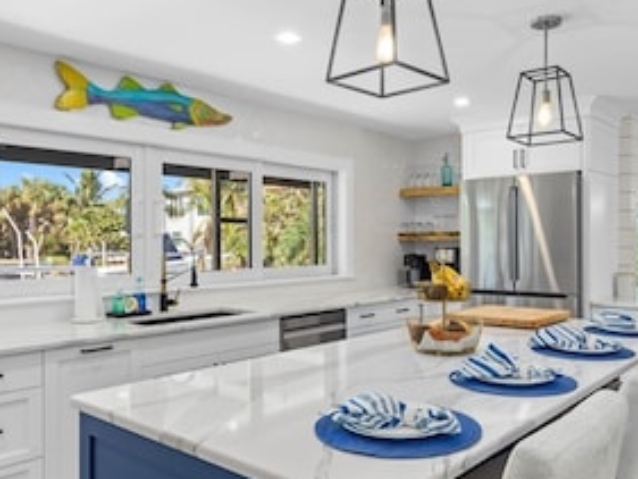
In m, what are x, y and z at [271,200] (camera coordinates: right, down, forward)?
(-0.34, -0.29, 4.77)

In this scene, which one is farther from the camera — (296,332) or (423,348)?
(296,332)

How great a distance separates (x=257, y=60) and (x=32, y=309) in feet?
5.86

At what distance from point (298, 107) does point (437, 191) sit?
1.51m

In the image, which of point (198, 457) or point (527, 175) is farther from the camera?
point (527, 175)

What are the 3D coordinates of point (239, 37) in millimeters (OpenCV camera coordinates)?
(-380, -998, 3140)

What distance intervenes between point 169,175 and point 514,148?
2554 mm

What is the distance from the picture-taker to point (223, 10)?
2.80m

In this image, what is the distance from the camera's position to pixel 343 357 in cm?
225

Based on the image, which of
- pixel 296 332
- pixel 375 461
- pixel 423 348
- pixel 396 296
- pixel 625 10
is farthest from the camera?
pixel 396 296

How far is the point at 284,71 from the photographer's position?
371cm

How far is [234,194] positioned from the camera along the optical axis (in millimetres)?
4507

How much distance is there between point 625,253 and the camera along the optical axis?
15.5 ft

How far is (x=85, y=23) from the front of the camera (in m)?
2.96

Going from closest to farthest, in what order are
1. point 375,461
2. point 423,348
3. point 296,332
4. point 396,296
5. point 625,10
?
point 375,461
point 423,348
point 625,10
point 296,332
point 396,296

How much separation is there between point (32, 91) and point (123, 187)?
0.74 m

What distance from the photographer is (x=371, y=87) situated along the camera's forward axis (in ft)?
13.3

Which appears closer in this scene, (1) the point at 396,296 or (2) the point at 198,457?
(2) the point at 198,457

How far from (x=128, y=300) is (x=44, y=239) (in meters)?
0.56

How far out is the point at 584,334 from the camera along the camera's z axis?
90.9 inches

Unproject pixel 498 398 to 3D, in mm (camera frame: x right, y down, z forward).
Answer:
(485, 425, 1631)

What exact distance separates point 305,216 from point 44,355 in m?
2.61

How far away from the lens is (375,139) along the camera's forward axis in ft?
17.8
